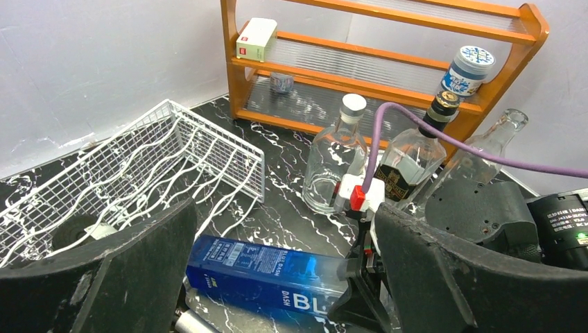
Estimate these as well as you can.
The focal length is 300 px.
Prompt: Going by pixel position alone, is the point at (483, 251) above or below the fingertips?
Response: In the picture, the point at (483, 251) is below the fingertips.

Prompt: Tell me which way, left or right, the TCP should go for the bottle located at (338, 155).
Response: From what I can see, right.

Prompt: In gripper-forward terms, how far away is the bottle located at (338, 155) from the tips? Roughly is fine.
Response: 22 cm from the fingertips.

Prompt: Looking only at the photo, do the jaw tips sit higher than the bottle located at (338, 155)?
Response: No.

